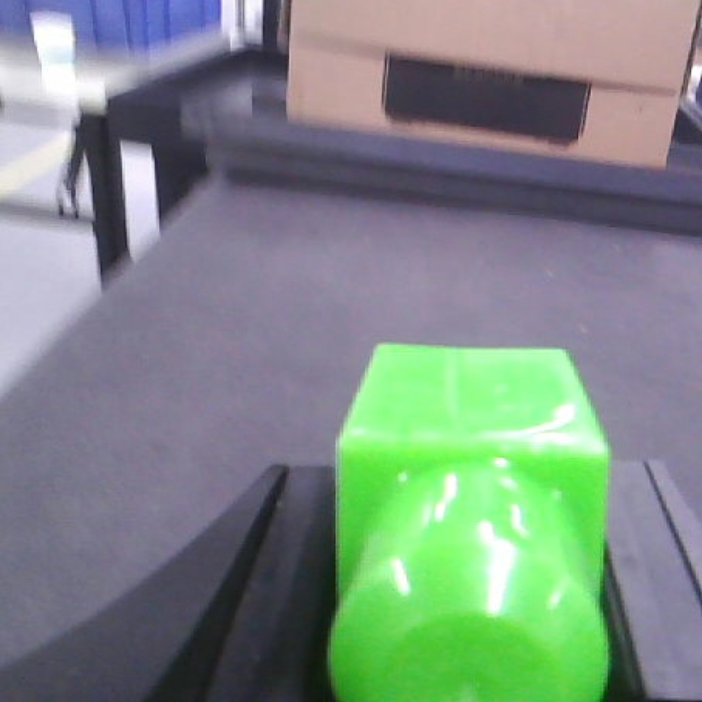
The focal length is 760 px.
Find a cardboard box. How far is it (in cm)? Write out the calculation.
Position in the image: (540, 56)
Opposite edges: (291, 29), (687, 69)
Size in the image = √((687 − 291)² + (69 − 29)²) = 398 px
Real size ≈ 45.3 cm
Depth = focal length × real size ÷ size in the image = 760 × 45.3 ÷ 398 = 86.5 cm
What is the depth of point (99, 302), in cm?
63.1
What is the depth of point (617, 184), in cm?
90.2
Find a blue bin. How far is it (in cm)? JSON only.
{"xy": [124, 5], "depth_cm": 135.8}
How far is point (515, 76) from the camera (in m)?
0.879
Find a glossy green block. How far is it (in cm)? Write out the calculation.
Position in the image: (475, 458)
Opposite edges: (337, 523), (603, 525)
Size in the image = √((603 − 337)² + (525 − 523)²) = 266 px
Real size ≈ 3.1 cm
Depth = focal length × real size ÷ size in the image = 760 × 3.1 ÷ 266 = 8.9 cm
